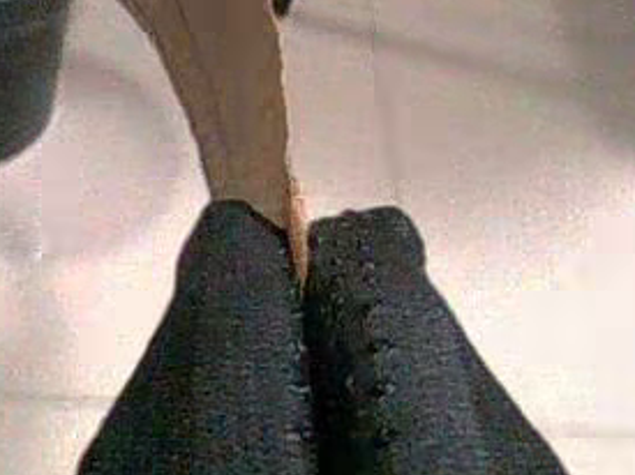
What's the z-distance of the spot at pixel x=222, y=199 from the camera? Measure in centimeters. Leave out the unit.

10.9

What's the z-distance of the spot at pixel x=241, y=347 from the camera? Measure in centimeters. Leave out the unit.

6.8

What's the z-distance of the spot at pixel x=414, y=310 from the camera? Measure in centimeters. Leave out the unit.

7.6

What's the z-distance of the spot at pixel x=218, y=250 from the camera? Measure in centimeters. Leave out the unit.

8.1

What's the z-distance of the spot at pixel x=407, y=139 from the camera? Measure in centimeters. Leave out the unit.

109.3

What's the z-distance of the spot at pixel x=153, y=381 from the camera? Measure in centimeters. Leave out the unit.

6.9

